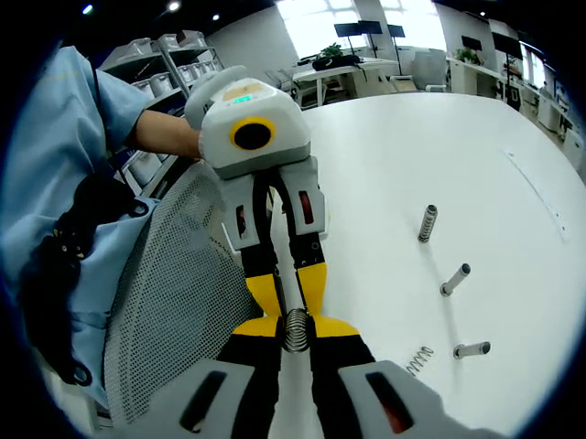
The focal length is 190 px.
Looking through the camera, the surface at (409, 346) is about 150 mm away.
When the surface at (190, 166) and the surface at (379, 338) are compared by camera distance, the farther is the surface at (190, 166).
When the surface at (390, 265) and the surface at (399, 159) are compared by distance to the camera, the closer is the surface at (390, 265).
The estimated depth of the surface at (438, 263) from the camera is 191 mm.
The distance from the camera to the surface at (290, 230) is 149 mm.
